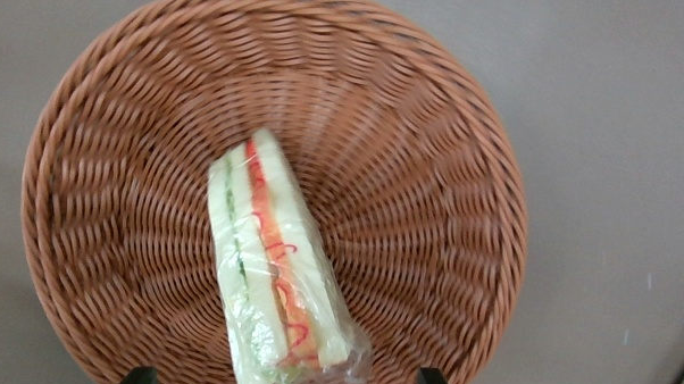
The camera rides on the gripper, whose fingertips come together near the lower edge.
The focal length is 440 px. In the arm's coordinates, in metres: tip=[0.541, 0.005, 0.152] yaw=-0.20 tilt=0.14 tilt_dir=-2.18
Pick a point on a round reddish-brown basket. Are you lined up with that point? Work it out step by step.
Round reddish-brown basket: pixel (394, 142)
Going straight down, the gripper lands at: (299, 332)
Error right in the picture ≈ 0.051 m
Error up in the picture ≈ 0.072 m
Picture right, in the arm's axes = (cos(yaw), sin(yaw)) = (cos(-0.20), sin(-0.20)) = (0.980, -0.199)
Picture up, in the arm's axes = (-sin(yaw), cos(yaw)) = (0.199, 0.980)
Move = error right × picture right + error up × picture up = 0.051 × (0.980, -0.199) + 0.072 × (0.199, 0.980) = (0.064, 0.060) m
New position = tip + move = (0.541, 0.005) + (0.064, 0.060) = (0.605, 0.065) m
Distance to move = √(0.064² + 0.060²) = 0.088 m
Lined up (within 0.02 m)? 0.088 ≥ 0.02, so no
